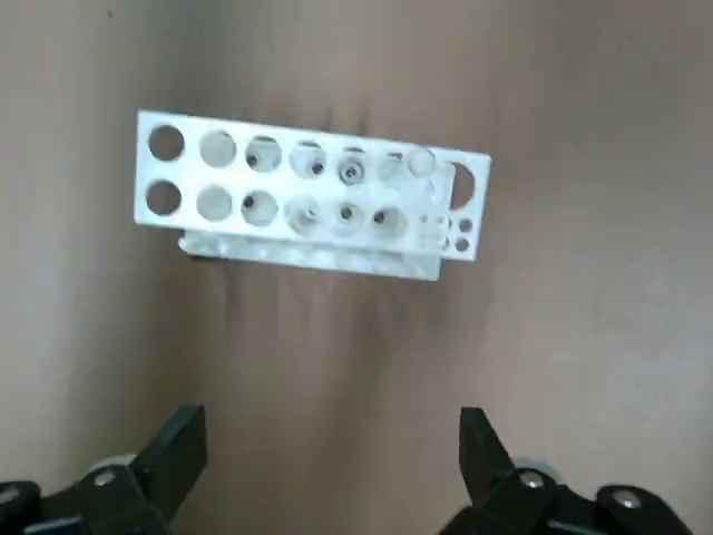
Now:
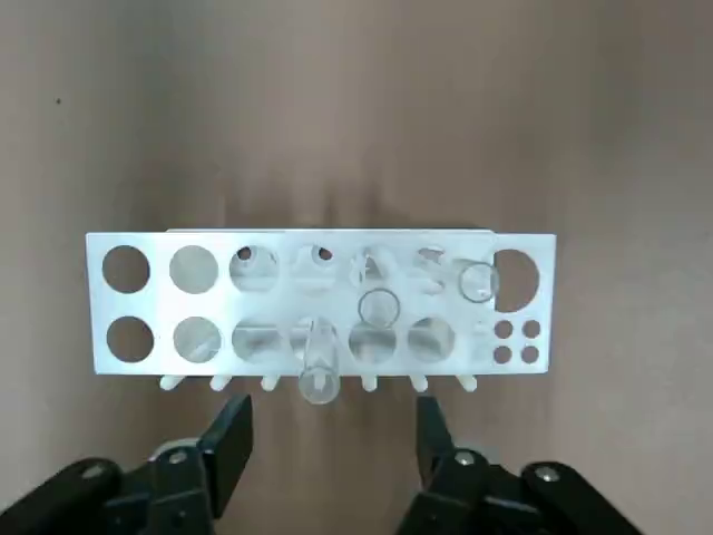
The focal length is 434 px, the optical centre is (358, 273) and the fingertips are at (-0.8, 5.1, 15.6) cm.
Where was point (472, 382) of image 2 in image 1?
[420, 269]
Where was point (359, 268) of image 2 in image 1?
[342, 162]
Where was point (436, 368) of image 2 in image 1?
[390, 247]
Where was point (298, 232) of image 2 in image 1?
[300, 129]
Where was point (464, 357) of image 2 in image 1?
[412, 241]
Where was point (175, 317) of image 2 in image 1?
[199, 182]
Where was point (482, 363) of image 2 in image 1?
[426, 248]
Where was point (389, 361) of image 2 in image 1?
[356, 237]
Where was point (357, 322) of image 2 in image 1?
[335, 204]
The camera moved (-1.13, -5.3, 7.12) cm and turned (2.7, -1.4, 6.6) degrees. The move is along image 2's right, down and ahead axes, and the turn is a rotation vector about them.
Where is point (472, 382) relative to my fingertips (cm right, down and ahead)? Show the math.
Same point in image 1: (420, 269)
Lens distortion: small
Corrected for the turn = (420, 269) rotated by (-2.7, 1.4, -6.6) degrees = (431, 282)
Parallax in y = 282 - 382 = -100 px
Pixels from centre = 282 - 273 = 9 px
Depth = (focal length · move down - pixels from centre · move ahead) / parallax = (434 · (-5.3) - 9 · 7.12) / (-100) = (-2300.2 - 64.08) / (-100) = -2364.28 / (-100) = 23.6 cm
Right of the camera = (x - centre x) · depth / focal length = (472 - 358) · 23.6 / 434 = 6.2 cm
Down from the camera = (y - centre y) · depth / focal length = (382 - 273) · 23.6 / 434 = 5.9 cm
From the fingertips = (right, down, depth) - fingertips = (6.2, 5.9, 23.6) - (-0.8, 5.1, 15.6) = (7.0, 0.8, 8.0) cm
Between the fingers? no
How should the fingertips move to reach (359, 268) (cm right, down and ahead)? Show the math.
Same point in image 1: (342, 162)
Lens distortion: small
Corrected for the turn = (342, 162) rotated by (-2.7, 1.4, -6.6) degrees = (341, 186)
Parallax in y = 186 - 268 = -82 px
Pixels from centre = 186 - 273 = -87 px
Depth = (focal length · move down - pixels from centre · move ahead) / parallax = (434 · (-5.3) - (-87) · 7.12) / (-82) = (-2300.2 - (-619.44)) / (-82) = -1680.76 / (-82) = 20.5 cm
Right of the camera = (x - centre x) · depth / focal length = (359 - 358) · 20.5 / 434 = 0.0 cm
Down from the camera = (y - centre y) · depth / focal length = (268 - 273) · 20.5 / 434 = -0.2 cm
From the fingertips = (right, down, depth) - fingertips = (0.0, -0.2, 20.5) - (-0.8, 5.1, 15.6) = (0.8, -5.3, 4.9) cm
Between the fingers? no
